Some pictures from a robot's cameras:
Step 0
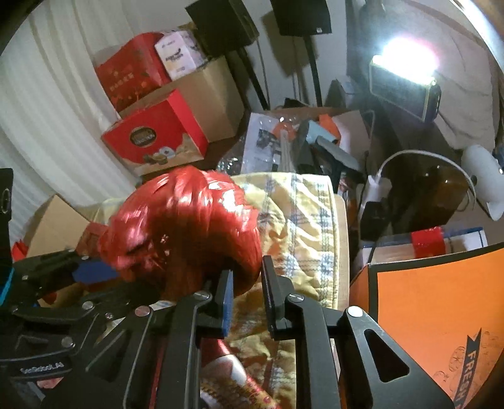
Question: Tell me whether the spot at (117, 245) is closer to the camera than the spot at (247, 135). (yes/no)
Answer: Yes.

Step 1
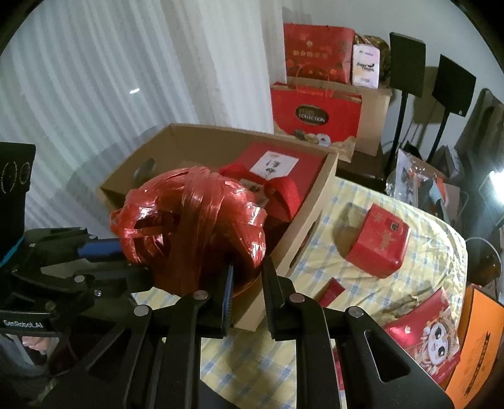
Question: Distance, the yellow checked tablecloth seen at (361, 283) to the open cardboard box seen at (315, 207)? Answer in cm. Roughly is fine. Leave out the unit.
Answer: 15

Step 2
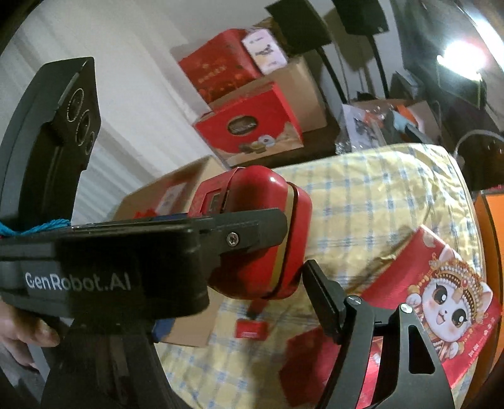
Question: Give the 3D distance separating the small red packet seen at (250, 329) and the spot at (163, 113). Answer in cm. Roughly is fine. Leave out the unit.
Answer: 57

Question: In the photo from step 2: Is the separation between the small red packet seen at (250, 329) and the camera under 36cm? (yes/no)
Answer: Yes.

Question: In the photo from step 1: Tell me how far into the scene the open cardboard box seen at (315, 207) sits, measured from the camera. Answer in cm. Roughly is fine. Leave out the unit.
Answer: 19

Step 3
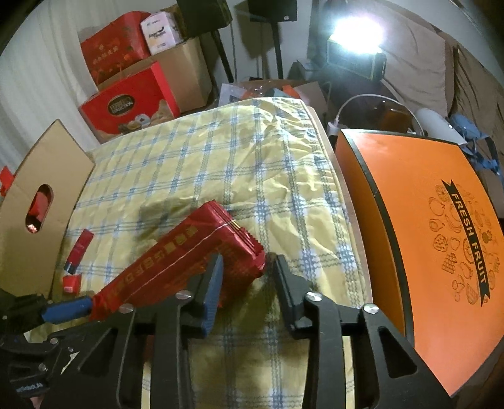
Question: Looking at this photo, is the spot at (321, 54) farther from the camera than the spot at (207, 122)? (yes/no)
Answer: Yes.

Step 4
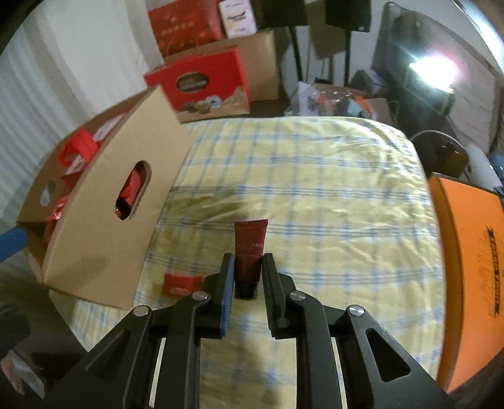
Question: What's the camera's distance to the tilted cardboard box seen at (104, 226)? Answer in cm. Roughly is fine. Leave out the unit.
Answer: 14

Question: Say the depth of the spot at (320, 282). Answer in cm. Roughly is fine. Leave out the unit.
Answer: 15

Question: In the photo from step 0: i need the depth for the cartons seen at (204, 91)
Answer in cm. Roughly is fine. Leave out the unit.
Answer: 50

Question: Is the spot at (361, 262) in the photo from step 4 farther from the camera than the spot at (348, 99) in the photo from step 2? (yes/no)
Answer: No.

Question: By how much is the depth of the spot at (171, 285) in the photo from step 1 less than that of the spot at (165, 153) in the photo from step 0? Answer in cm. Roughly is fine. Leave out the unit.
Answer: 49

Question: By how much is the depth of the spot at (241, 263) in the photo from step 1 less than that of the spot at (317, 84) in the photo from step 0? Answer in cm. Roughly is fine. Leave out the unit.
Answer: 53

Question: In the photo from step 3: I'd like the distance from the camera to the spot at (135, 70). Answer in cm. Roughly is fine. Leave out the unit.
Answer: 44

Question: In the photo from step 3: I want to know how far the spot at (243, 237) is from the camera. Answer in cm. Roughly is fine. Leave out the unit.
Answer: 14

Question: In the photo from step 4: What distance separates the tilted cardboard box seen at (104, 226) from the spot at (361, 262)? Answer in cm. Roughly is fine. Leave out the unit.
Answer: 24

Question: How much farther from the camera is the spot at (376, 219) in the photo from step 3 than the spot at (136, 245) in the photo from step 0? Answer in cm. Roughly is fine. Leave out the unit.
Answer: 3

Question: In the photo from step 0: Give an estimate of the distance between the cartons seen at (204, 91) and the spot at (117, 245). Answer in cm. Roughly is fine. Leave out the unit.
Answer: 56

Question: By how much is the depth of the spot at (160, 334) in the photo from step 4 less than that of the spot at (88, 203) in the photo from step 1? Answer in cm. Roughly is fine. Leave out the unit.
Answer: 31

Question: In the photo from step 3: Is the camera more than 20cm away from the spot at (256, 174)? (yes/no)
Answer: No.

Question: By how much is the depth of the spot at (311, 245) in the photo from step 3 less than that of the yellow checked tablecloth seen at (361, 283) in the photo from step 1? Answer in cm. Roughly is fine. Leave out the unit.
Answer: 10

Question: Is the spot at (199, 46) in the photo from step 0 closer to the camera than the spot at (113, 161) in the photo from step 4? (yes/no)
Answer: No.

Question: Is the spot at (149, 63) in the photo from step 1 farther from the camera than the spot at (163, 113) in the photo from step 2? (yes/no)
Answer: No.

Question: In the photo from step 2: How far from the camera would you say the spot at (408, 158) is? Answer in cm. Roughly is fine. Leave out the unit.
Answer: 21

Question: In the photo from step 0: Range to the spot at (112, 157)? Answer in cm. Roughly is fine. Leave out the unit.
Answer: 53

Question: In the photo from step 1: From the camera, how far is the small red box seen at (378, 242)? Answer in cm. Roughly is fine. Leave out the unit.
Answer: 20

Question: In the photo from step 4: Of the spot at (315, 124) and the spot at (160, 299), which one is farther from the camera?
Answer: spot at (315, 124)

